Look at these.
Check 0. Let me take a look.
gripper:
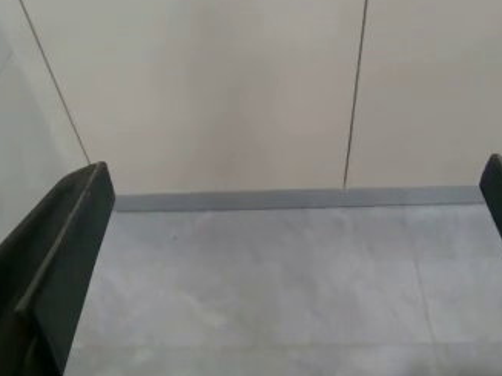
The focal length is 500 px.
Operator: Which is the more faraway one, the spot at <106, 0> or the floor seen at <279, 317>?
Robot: The floor seen at <279, 317>
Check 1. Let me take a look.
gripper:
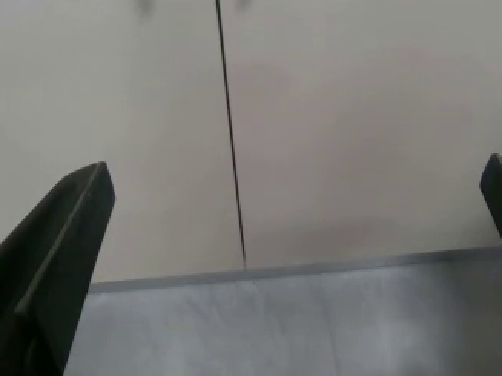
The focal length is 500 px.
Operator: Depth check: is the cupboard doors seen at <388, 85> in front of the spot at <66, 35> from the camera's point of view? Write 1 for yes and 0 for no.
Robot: 0
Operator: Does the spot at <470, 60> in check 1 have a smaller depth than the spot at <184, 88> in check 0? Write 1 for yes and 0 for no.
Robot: 1
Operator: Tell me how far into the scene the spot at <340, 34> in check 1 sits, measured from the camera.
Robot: About 42 centimeters
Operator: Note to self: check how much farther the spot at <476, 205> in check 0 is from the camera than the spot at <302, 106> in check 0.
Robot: About 24 centimeters
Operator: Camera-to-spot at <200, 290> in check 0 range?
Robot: About 80 centimeters
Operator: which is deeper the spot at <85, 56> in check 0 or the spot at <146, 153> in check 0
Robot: The spot at <146, 153> in check 0
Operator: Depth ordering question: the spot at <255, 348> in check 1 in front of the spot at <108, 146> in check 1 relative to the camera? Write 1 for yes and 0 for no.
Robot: 0
